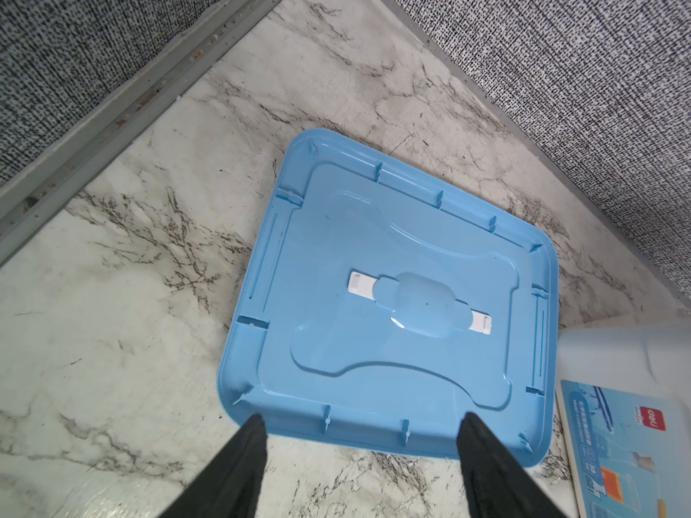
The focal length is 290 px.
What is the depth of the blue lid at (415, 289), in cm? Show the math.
True size ~ 25.3 cm
Opposite edges: (373, 449), (444, 182)
Size in pixels = sqrt((444 - 373)**2 + (449 - 182)**2) = 276 px
Distance = focal length * true size / size in pixels = 290 * 25.3 / 276 = 26.6 cm
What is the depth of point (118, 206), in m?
0.22
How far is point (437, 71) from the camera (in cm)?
35.7
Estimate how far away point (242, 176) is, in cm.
25.3
